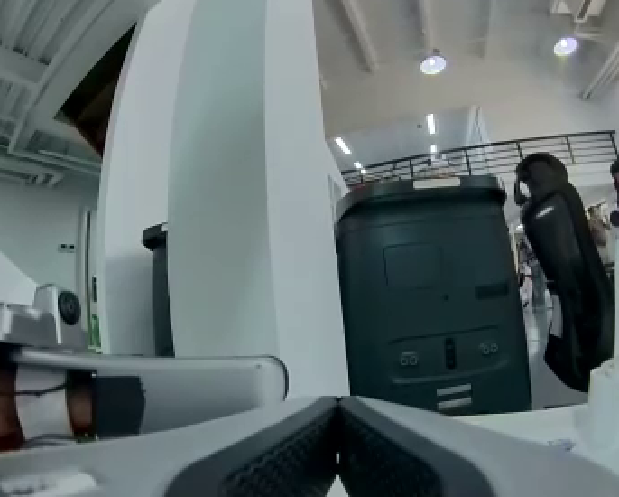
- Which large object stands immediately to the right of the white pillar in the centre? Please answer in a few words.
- A large dark bin
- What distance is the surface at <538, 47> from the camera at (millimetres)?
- 3731 millimetres
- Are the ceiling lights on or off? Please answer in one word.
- On
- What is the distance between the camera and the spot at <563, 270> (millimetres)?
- 676 millimetres
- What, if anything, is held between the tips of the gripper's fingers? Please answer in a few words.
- Nothing
